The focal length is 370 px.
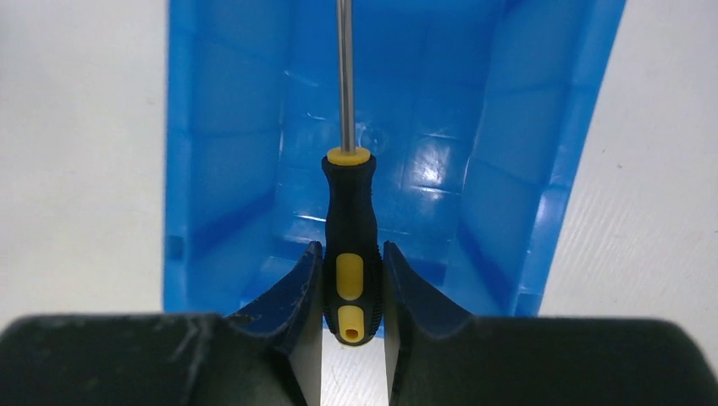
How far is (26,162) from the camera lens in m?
0.267

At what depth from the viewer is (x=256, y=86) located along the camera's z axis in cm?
19.4

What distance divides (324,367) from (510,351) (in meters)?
0.275

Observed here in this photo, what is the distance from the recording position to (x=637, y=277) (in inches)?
9.71

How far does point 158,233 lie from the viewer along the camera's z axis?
27.0 cm

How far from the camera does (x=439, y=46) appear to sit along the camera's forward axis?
22.5 cm

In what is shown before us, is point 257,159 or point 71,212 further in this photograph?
point 71,212

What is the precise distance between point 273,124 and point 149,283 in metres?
0.164

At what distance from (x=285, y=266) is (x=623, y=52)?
25.4cm

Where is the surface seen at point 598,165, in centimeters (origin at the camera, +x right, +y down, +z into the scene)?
(15.2, -2.6, 23.2)

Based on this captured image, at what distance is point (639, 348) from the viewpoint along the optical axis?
0.032 metres

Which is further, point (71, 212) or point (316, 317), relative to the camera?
point (71, 212)

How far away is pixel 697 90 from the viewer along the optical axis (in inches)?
8.55

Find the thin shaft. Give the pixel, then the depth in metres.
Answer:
(344,76), 0.121 metres

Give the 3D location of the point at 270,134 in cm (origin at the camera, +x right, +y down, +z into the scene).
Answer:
(-5.6, -4.5, 22.8)

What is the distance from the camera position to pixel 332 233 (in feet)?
0.431

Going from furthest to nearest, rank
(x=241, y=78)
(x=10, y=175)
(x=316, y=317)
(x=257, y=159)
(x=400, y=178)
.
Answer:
1. (x=10, y=175)
2. (x=400, y=178)
3. (x=257, y=159)
4. (x=241, y=78)
5. (x=316, y=317)

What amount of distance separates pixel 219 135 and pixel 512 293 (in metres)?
0.143
